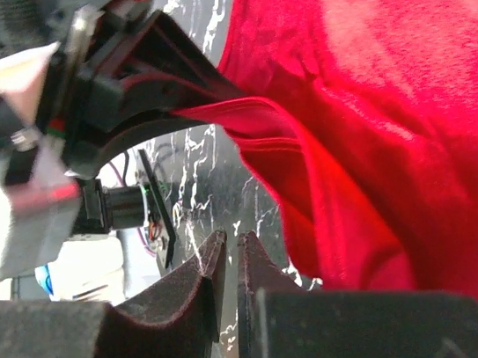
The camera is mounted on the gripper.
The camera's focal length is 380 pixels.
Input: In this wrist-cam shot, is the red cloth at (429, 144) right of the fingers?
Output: Yes.
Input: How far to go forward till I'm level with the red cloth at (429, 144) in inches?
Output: 0.7 inches.
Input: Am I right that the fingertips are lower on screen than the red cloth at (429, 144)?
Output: Yes.
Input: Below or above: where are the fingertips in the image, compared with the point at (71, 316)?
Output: Above.
